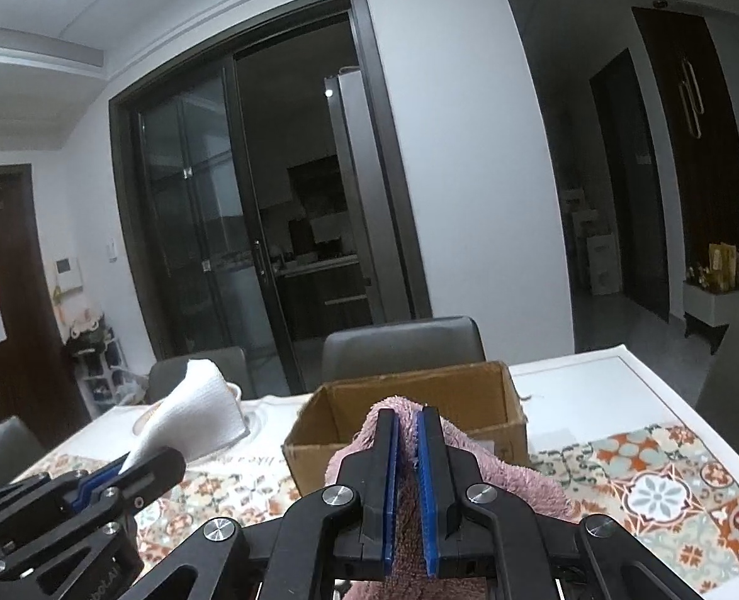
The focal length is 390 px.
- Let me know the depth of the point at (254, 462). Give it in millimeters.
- The depth is 603 mm.
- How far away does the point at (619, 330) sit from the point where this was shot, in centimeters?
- The depth is 240.9 cm.
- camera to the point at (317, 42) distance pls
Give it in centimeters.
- 178.8 cm from the camera.
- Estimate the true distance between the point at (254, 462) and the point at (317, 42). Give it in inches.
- Somewhere around 81.5 in.
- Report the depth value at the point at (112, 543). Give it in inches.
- Close to 3.2 in.
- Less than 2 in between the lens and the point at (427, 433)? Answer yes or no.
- no
